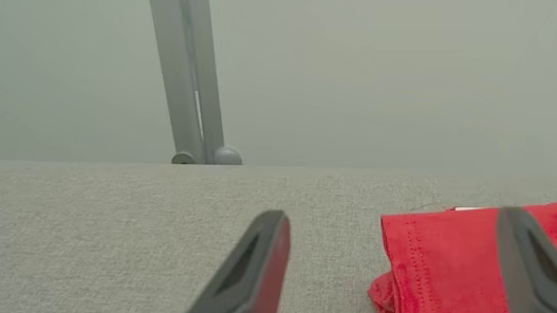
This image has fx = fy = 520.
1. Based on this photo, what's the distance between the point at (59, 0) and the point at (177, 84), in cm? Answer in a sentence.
The direct distance between the point at (59, 0) and the point at (177, 84) works out to 17.9cm.
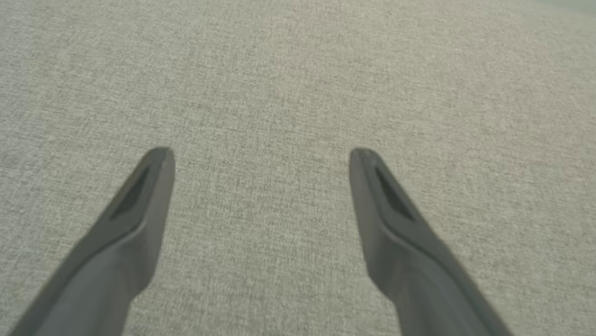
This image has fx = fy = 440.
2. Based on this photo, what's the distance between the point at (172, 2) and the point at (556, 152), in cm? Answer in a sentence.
The direct distance between the point at (172, 2) and the point at (556, 152) works out to 24.4cm.
